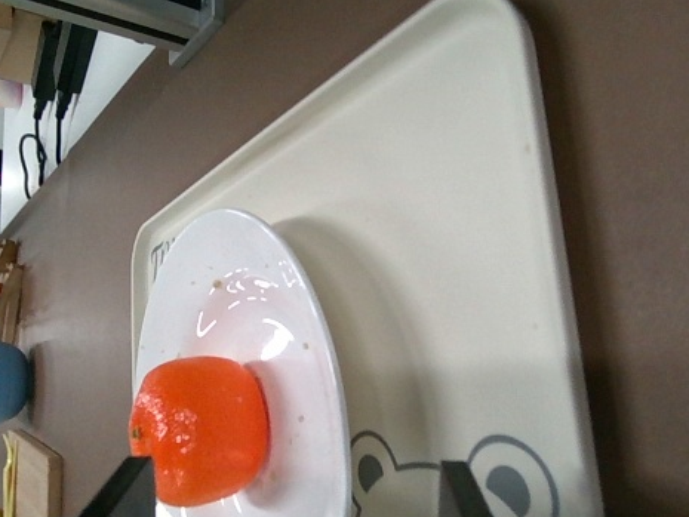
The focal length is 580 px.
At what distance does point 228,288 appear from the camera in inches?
10.40

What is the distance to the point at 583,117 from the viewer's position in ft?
0.573

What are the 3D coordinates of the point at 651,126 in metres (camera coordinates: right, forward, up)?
(0.084, 0.158, 0.036)

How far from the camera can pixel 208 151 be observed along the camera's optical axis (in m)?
0.389

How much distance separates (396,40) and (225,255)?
0.116 meters

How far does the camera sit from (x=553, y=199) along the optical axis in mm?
178

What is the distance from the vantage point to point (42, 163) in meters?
0.899

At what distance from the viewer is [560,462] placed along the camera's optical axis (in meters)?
0.170

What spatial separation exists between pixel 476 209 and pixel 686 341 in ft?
0.261

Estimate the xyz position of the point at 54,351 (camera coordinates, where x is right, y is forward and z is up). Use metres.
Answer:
(-0.391, 0.761, -0.126)

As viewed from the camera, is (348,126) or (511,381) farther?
(348,126)

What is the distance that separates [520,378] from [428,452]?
51 mm

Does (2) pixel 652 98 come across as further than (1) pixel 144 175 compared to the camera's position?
No

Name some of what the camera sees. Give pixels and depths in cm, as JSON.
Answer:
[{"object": "orange", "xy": [200, 430], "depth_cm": 23.4}, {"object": "plate", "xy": [239, 286], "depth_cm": 25.8}]

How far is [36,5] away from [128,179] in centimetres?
20.2

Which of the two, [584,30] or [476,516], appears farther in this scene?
[584,30]

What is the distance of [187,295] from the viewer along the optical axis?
288 millimetres

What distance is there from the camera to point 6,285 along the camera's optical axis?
3.275 ft
